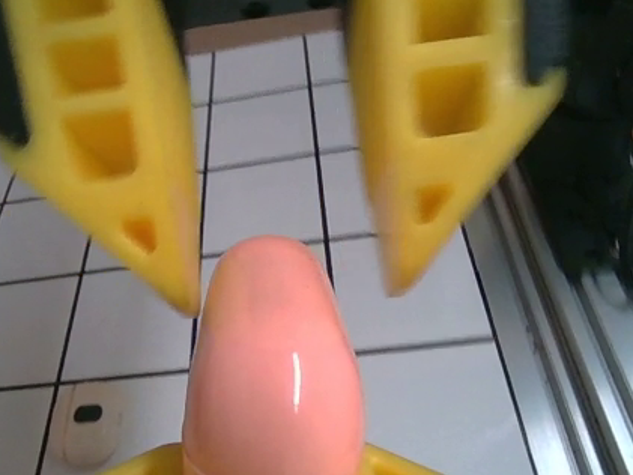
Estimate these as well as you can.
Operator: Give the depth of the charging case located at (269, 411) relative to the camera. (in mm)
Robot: 62 millimeters
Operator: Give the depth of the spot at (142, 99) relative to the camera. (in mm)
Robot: 87 millimeters
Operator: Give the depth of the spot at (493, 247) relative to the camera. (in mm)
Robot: 438 millimeters
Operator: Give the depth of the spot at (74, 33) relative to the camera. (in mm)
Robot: 85 millimeters
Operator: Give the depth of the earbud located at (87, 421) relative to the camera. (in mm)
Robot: 354 millimeters
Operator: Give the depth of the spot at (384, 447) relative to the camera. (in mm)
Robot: 350 millimeters
